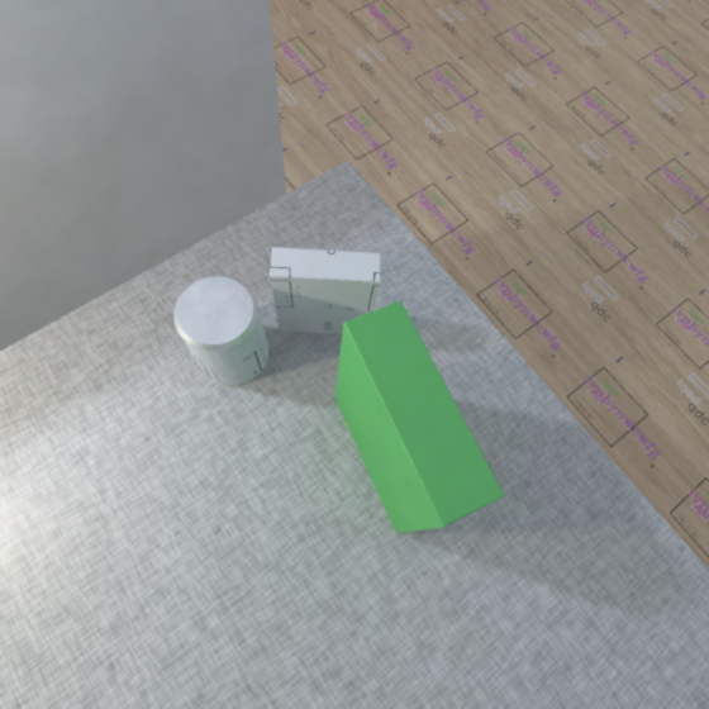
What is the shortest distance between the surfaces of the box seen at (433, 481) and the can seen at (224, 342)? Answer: approximately 8.3 cm
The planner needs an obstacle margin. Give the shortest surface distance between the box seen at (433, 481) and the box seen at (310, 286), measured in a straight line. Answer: approximately 5.6 cm
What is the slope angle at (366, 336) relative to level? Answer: approximately 0°
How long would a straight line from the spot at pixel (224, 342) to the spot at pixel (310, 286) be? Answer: approximately 9.2 cm
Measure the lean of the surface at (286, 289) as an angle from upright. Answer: approximately 0°
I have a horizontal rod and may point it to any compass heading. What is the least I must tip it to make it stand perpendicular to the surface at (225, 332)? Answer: approximately 90°
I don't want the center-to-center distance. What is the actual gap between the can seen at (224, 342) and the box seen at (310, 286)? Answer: approximately 1.7 cm
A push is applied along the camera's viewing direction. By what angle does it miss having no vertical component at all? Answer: approximately 69°
